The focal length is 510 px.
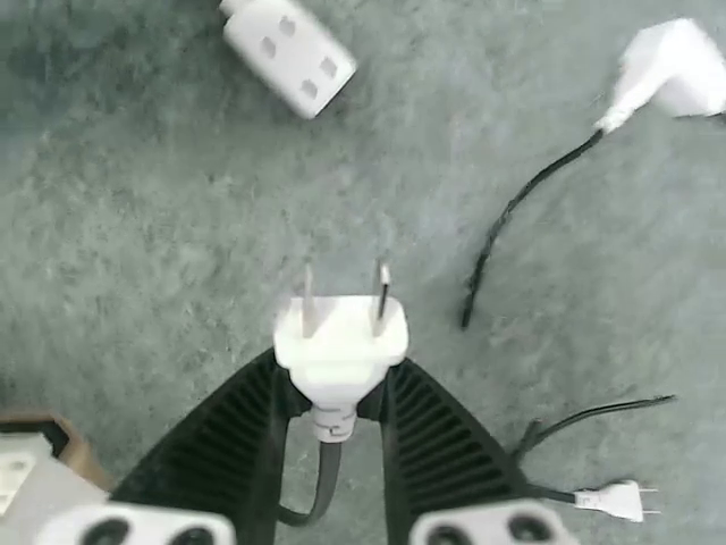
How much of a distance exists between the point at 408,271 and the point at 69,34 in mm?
178

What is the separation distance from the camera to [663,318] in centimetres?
30.7

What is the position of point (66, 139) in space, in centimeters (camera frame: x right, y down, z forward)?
(-12.7, -5.5, 21.1)

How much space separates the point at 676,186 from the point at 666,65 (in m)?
0.076

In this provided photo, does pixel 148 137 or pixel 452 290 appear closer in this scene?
pixel 148 137

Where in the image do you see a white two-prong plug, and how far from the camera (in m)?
(342, 334), 0.108 m

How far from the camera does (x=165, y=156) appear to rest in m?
0.222

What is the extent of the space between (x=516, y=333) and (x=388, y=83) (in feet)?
0.490

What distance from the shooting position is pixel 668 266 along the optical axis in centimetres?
30.0

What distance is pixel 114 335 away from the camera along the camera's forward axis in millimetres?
233

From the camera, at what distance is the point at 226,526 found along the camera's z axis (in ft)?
0.237

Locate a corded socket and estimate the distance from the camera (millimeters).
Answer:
(675, 68), 242 millimeters

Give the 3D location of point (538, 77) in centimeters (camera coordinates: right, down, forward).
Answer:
(8.2, -9.7, 25.6)

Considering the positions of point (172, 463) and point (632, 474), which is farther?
point (632, 474)

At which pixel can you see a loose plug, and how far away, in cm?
[613, 497], 32.6 cm

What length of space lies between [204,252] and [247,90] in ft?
0.245

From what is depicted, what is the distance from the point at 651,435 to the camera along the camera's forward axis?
0.327 meters

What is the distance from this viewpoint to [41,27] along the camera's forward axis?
20.1cm

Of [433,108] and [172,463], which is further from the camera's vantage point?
[433,108]

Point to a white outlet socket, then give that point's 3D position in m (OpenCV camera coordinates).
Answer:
[289, 51], at (-0.034, -0.089, 0.208)

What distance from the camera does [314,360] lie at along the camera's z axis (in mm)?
105
